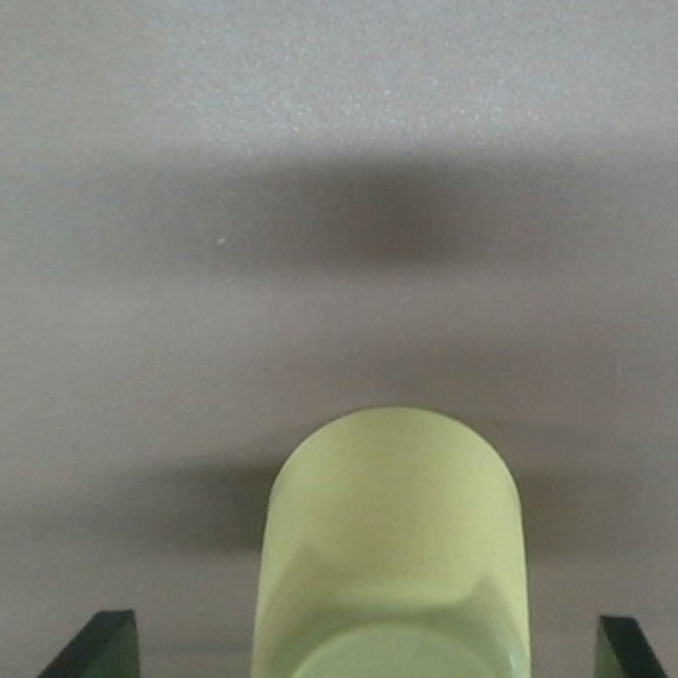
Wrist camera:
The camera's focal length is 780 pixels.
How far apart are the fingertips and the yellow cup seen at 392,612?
1.8 cm.

